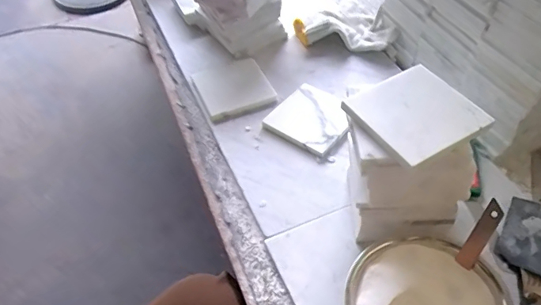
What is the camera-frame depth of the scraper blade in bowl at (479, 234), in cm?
44.6
